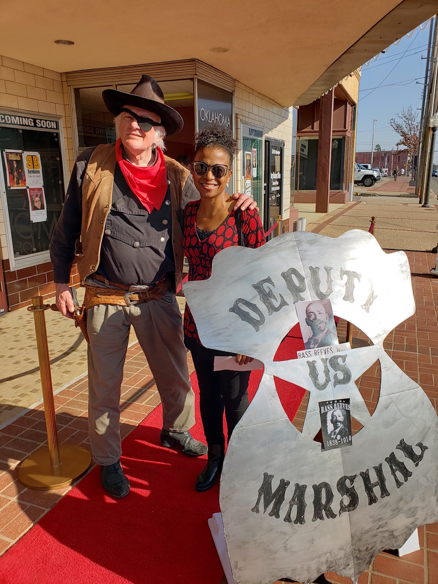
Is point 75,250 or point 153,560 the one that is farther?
point 75,250

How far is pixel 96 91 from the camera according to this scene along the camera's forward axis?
6270 mm

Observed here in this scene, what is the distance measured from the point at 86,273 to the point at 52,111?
4823 mm

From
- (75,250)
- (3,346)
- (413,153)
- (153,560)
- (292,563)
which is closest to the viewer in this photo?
(292,563)

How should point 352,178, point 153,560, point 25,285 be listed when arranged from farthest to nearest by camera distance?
point 352,178 → point 25,285 → point 153,560

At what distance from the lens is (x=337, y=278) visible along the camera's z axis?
1.68m

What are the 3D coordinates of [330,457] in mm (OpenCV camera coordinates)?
(404, 604, 1591)

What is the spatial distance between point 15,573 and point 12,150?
5.03m

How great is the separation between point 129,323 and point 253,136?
6.42 meters

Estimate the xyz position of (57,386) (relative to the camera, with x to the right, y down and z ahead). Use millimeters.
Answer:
(-1385, 811, 3752)

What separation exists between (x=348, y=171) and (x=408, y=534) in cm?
2428

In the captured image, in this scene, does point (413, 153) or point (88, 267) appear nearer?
point (88, 267)

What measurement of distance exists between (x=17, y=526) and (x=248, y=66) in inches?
240

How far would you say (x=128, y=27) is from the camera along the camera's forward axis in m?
4.38

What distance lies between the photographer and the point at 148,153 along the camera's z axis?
7.57ft

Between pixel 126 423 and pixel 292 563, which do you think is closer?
pixel 292 563

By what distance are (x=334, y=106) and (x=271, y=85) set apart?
1550 cm

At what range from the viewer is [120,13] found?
13.1ft

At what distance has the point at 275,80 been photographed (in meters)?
7.27

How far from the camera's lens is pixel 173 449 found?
113 inches

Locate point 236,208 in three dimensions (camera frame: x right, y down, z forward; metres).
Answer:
(0.08, -0.39, 2.05)

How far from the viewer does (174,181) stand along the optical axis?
246 centimetres

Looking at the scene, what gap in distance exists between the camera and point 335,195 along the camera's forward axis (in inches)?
891
